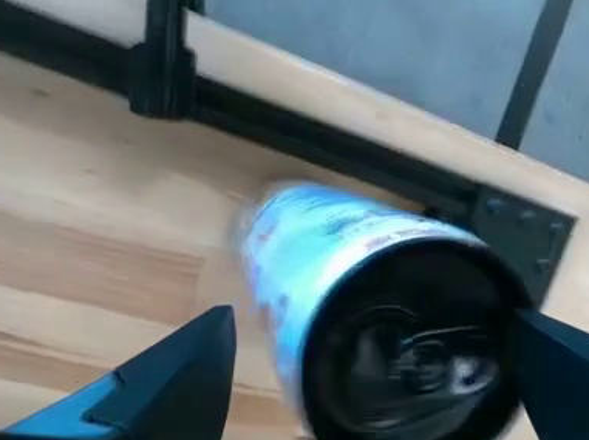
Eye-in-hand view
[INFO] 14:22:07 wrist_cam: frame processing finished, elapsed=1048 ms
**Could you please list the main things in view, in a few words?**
Drink can, gripper fingers, black frame, wooden surface

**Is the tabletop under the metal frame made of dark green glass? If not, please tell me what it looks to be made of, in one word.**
Wood

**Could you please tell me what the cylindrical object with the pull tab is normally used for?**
Holding a drink

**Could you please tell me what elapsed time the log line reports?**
The log line reports an elapsed time of 1048 ms.

